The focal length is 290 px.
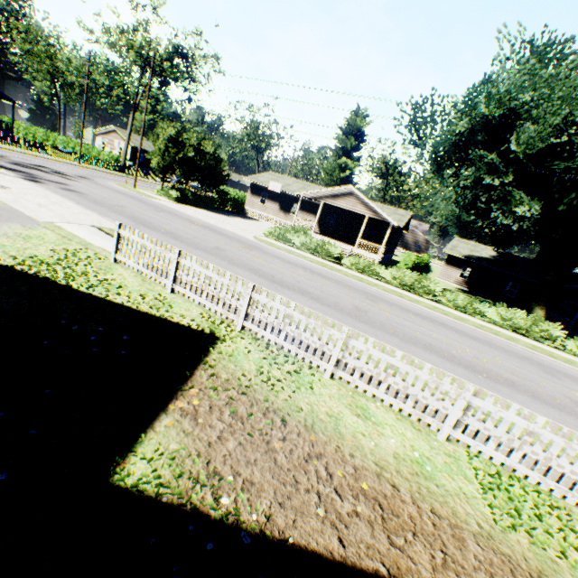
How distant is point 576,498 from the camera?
4.93m

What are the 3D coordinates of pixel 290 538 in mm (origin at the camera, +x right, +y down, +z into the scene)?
(15, 2712, 3139)

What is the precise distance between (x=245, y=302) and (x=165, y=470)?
4.19 metres

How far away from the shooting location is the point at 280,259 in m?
17.9

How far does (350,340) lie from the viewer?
20.5 feet

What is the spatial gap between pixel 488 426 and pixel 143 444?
5.87 m

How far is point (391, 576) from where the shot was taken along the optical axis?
10.3ft

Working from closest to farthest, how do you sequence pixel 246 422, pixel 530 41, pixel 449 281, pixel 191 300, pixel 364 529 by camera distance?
pixel 364 529 → pixel 246 422 → pixel 191 300 → pixel 530 41 → pixel 449 281

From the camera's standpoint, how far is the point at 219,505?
3301 millimetres

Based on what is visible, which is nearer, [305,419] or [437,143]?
[305,419]

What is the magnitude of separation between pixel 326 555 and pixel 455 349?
34.2 feet

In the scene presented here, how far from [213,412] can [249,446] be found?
2.67 feet

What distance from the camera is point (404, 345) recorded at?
10203 mm

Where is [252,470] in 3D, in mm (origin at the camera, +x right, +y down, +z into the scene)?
(-487, 2410, 3846)

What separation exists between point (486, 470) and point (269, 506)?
4.23 metres

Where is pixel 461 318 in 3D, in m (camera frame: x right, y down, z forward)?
(10.33, 1.76, 17.36)

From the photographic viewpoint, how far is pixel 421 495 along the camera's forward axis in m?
4.30

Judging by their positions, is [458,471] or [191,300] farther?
[191,300]

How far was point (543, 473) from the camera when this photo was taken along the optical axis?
5.54 m

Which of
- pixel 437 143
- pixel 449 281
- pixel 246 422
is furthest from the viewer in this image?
pixel 449 281

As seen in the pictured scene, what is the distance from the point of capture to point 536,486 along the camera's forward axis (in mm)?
5211

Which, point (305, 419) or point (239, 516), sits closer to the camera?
point (239, 516)

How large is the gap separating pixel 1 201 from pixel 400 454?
16.3 meters
